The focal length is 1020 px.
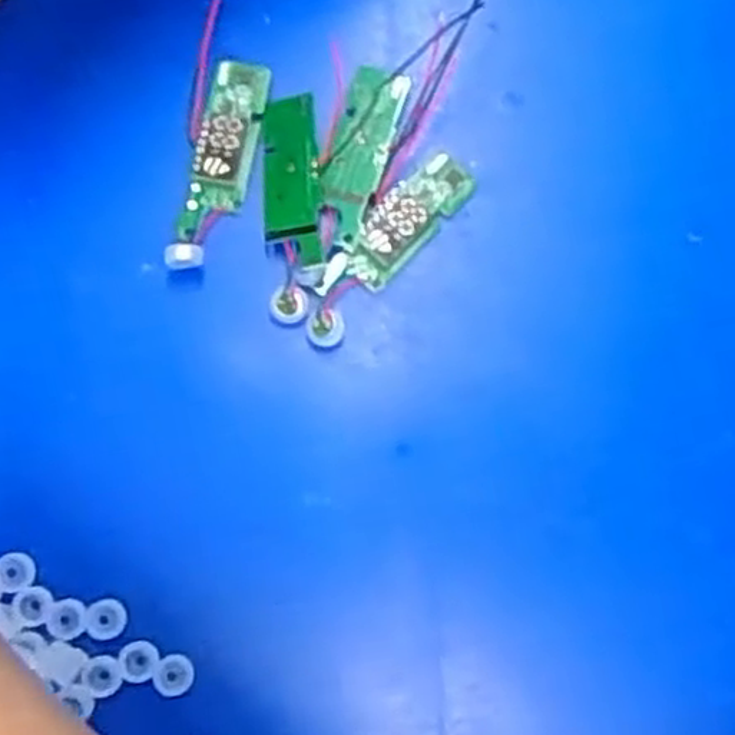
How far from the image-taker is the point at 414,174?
0.225 metres

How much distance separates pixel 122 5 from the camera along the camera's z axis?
23.2 cm

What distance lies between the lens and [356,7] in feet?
0.780

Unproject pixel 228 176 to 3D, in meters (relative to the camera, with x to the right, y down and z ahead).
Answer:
(-0.030, -0.041, 0.222)

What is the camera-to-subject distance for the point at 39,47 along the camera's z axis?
9.04 inches

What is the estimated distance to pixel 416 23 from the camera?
0.773 ft

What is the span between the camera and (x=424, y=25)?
235mm

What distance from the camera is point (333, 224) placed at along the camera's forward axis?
0.725 feet

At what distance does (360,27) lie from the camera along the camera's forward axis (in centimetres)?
23.6

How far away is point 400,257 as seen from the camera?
22.0 cm
